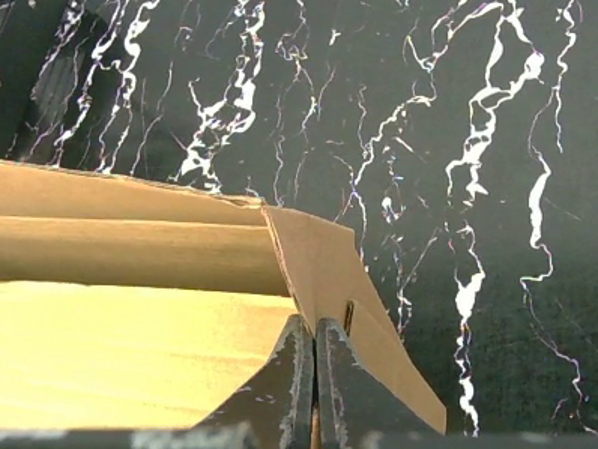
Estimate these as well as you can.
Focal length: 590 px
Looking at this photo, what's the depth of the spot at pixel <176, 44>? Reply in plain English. In camera coordinates, the spot at pixel <176, 44> has a depth of 552 millimeters.
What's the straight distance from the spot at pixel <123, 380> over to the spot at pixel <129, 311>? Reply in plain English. A string stretched from the spot at pixel <123, 380> to the spot at pixel <129, 311> would measure 23 millimeters.
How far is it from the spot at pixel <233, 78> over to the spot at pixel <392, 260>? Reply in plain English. Measured in 3D, the distance from the spot at pixel <233, 78> to the spot at pixel <392, 260> is 227 millimeters.
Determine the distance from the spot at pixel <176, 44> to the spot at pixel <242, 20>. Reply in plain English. The 3D distance between the spot at pixel <176, 44> and the spot at pixel <242, 20> comes to 69 millimeters.
